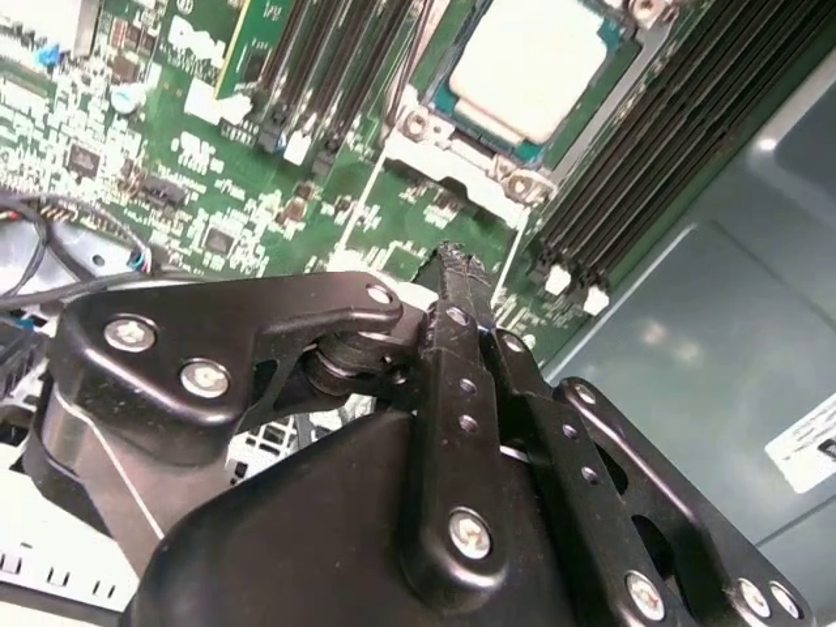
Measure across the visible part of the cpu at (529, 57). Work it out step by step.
Real size ≈ 4.3 cm
Endpoints: (478, 26), (583, 91)
Size in pixels = √((583 - 478)² + (91 - 26)²) = 123 px
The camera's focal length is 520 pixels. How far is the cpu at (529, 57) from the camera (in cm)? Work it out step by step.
Distance = focal length × real size / size in pixels = 520 × 4.3 / 123 = 18.2 cm
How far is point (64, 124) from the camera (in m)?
0.196
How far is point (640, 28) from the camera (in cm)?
17.4
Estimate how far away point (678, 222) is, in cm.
21.5
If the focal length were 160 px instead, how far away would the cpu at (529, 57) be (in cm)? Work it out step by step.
Distance = focal length × real size / size in pixels = 160 × 4.3 / 123 = 5.6 cm
